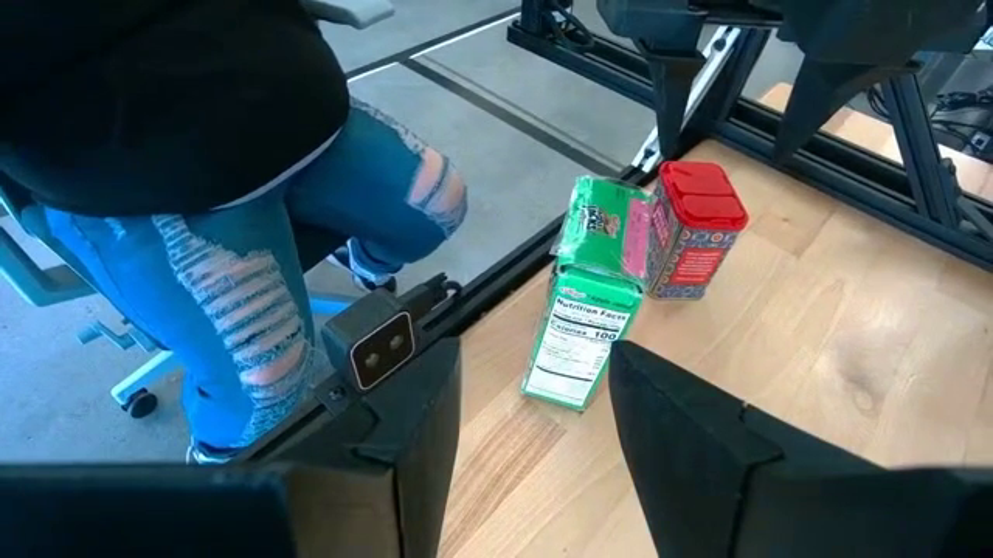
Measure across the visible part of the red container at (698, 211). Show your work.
Actual size ≈ 10.0 cm
Opposite edges: (693, 299), (702, 162)
Size in the image = sqrt((702 - 693)^2 + (299 - 162)^2) = 137 px
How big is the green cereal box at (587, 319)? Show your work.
Actual size ≈ 13.6 cm
Opposite edges: (566, 405), (622, 182)
Size in the image = sqrt((622 - 566)^2 + (405 - 182)^2) = 230 px
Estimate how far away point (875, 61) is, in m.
0.209
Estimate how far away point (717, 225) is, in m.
0.324
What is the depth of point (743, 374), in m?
0.342
